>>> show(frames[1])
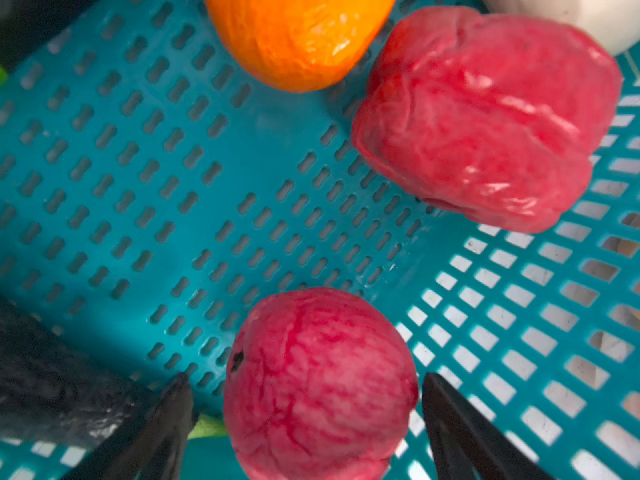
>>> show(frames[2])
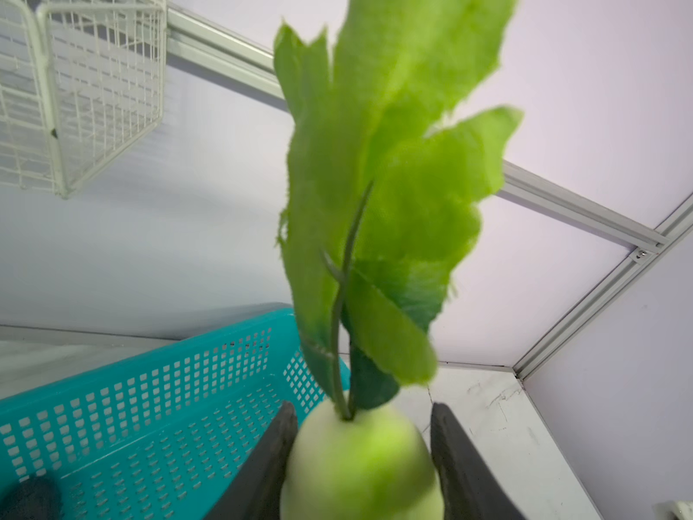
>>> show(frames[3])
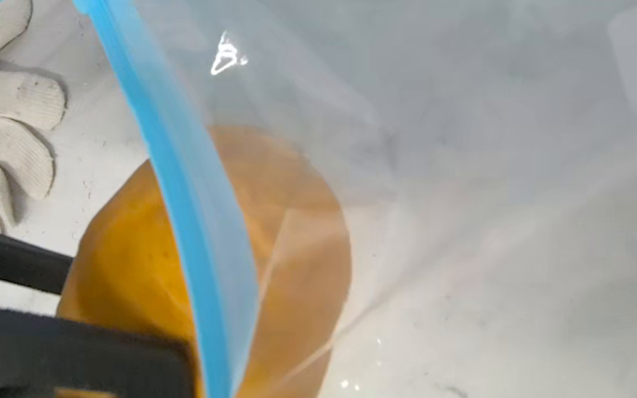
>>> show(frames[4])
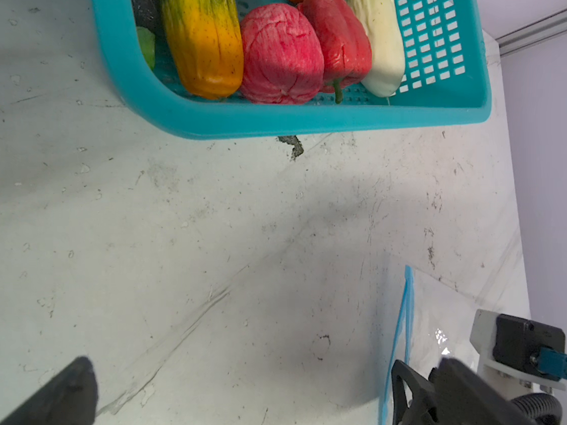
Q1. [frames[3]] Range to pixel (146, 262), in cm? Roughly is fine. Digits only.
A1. 12

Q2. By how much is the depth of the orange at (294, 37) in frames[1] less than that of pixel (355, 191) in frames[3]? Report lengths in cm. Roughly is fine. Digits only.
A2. 17

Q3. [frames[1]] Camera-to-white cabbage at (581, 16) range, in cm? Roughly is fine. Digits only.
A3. 10

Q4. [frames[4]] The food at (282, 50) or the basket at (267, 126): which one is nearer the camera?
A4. basket

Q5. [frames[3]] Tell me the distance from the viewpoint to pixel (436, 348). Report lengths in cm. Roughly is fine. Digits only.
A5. 22

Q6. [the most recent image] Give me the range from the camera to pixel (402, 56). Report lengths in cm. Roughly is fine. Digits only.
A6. 34

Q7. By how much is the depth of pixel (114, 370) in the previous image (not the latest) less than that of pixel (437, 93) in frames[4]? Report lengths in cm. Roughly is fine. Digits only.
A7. 24

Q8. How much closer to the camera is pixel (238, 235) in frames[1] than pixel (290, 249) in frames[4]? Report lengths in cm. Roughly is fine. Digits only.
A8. 17

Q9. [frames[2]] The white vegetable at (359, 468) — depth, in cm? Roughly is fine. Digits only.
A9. 7

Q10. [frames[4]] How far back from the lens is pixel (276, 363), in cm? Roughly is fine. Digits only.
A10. 28

